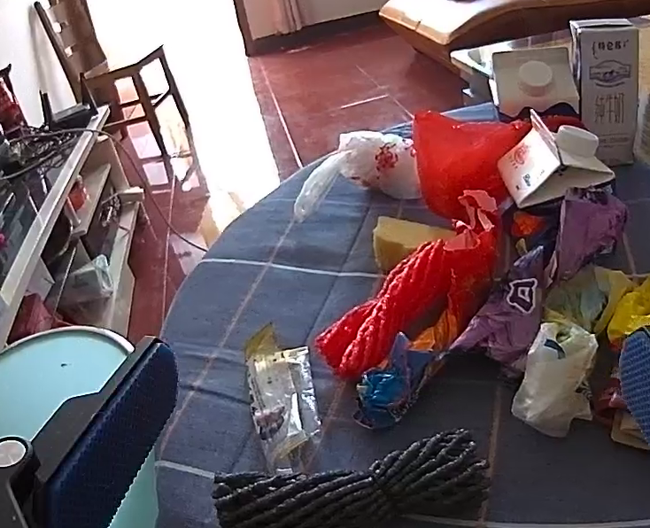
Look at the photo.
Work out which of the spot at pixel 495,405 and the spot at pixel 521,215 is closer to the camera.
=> spot at pixel 495,405
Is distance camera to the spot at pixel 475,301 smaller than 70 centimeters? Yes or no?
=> yes
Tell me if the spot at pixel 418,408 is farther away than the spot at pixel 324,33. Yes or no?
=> no
